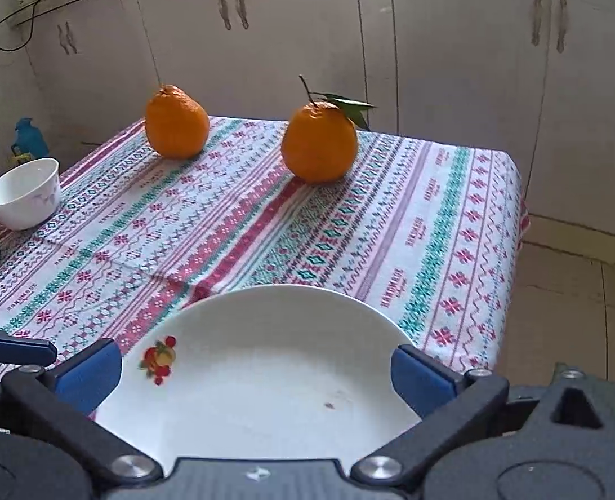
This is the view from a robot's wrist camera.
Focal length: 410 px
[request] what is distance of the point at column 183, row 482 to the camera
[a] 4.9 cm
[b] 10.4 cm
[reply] a
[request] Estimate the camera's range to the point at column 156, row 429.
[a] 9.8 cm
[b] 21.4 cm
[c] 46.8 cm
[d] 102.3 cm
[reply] b
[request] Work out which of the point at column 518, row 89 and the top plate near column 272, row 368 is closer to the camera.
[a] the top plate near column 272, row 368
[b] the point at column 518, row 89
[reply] a
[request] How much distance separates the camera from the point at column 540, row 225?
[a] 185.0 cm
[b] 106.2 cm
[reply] b
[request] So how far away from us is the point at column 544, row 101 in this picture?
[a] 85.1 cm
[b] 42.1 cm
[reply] a
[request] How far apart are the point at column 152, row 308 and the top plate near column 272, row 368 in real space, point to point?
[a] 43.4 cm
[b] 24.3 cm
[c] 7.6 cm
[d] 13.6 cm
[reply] d
